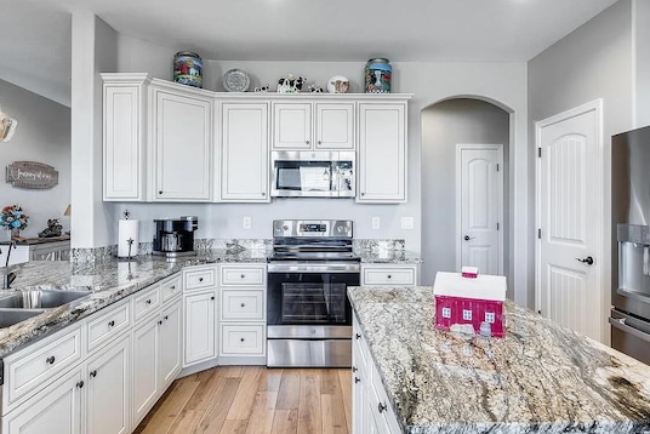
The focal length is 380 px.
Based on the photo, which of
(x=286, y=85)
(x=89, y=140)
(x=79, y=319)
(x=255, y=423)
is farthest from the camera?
(x=286, y=85)

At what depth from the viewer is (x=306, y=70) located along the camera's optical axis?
144 inches

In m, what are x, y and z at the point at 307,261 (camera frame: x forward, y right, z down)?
(3.12, -0.15, 0.36)

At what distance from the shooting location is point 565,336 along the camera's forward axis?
1.33 meters

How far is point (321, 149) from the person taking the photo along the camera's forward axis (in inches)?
134

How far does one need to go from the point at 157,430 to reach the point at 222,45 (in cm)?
293

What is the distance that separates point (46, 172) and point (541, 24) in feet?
18.5

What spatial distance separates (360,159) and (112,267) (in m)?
2.14

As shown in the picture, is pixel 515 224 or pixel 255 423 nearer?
pixel 255 423

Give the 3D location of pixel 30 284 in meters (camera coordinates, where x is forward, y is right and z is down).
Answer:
(1.94, -1.53, 0.35)

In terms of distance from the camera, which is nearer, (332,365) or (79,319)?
(79,319)

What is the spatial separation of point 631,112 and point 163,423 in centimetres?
349

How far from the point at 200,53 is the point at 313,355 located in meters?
2.84

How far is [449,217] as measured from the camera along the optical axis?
16.1 ft

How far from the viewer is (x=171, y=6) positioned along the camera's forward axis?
263 cm

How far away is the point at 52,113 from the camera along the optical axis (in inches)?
197

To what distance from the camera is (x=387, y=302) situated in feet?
5.69

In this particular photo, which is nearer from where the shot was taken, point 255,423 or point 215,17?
point 255,423

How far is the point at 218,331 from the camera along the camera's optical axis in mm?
3117

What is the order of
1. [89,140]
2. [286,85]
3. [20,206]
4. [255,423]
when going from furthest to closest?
[20,206]
[286,85]
[89,140]
[255,423]

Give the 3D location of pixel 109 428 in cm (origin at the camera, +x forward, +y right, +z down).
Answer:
(185, -105, 103)

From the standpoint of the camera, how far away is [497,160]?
16.1ft

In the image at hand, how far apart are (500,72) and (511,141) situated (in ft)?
2.21
